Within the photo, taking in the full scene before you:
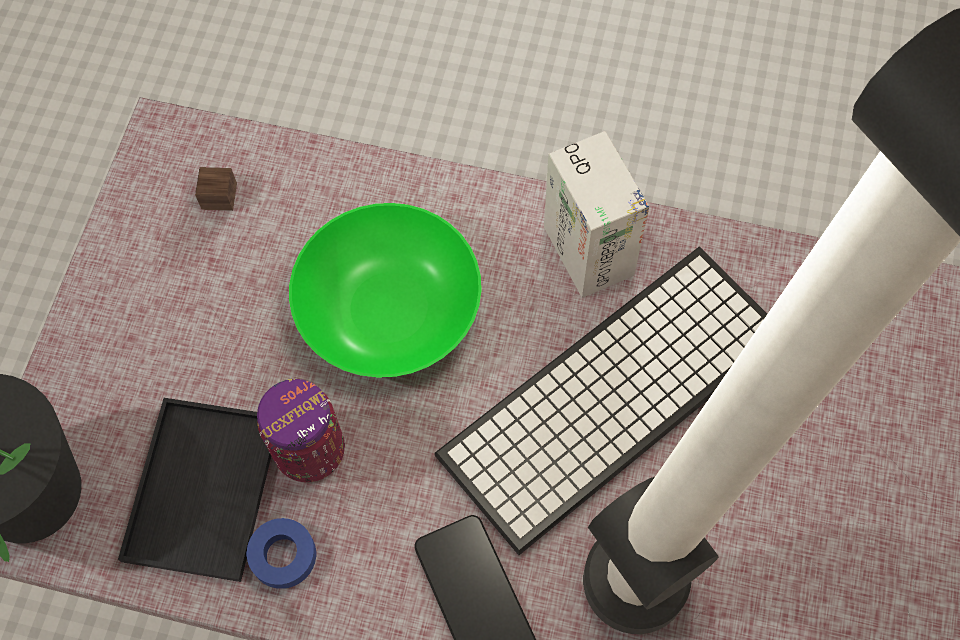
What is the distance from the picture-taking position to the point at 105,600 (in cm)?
121.2

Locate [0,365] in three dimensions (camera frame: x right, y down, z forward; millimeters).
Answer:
(-747, 71, 1972)

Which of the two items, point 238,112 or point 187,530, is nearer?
point 187,530

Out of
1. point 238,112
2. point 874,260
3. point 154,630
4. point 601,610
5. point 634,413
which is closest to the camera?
point 874,260

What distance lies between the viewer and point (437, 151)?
211.5 centimetres

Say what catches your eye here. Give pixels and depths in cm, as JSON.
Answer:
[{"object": "cube", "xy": [216, 188], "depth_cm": 134.8}]

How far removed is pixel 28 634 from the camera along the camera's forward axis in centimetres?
180.3

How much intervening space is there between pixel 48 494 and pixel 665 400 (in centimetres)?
59.1

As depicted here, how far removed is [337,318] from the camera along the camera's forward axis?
4.315ft

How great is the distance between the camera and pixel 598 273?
1.288 meters

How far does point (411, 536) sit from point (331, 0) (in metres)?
1.294

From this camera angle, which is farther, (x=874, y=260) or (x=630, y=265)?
(x=630, y=265)

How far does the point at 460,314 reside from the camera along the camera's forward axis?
1296 mm

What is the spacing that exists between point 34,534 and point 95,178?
1030 millimetres

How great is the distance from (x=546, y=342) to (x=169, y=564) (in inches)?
17.06

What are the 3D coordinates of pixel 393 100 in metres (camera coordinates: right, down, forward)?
(-0.148, -0.374, 2.157)

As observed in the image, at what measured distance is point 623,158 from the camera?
2.104 metres

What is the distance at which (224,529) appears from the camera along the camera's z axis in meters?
1.231
